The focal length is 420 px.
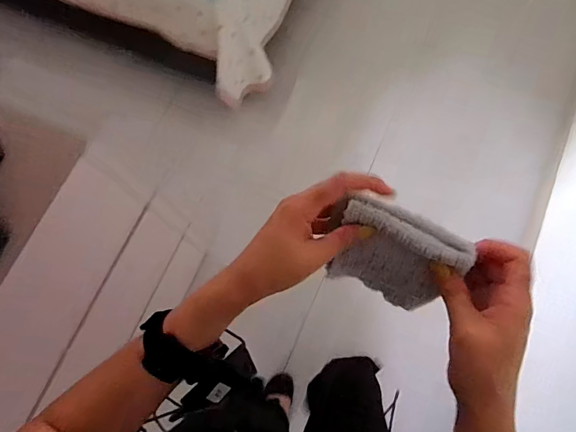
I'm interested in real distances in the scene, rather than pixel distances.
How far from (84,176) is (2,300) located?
24.1cm

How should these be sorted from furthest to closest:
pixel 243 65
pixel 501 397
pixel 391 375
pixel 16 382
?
pixel 243 65 → pixel 391 375 → pixel 16 382 → pixel 501 397

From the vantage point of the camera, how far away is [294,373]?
1292 mm

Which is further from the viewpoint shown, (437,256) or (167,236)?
(167,236)

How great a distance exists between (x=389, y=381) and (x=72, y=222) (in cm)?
84.3

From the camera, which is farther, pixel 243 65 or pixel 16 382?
pixel 243 65

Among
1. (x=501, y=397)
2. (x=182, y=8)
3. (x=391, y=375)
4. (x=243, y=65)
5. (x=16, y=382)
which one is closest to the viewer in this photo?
(x=501, y=397)

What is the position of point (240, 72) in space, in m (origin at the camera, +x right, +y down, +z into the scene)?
(-0.158, -0.478, 1.390)

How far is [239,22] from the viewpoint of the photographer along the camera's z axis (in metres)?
1.223

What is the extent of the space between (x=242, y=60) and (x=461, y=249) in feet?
3.834

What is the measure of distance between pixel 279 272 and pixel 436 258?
12.3 centimetres

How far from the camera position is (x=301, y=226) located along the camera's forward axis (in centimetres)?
32.4

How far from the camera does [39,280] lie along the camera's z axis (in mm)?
728

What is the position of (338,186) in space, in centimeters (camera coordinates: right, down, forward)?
(3.8, -2.3, 31.8)

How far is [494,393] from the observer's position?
304 mm

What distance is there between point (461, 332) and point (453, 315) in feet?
0.044

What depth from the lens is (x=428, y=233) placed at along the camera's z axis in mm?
327

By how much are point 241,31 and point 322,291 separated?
2.735 feet

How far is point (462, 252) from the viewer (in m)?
0.320

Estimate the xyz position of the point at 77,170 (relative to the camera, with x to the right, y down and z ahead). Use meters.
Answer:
(-0.371, -0.080, 0.735)

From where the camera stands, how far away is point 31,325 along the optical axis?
73.5cm

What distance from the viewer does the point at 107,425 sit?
356mm

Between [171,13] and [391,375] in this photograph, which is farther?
[171,13]
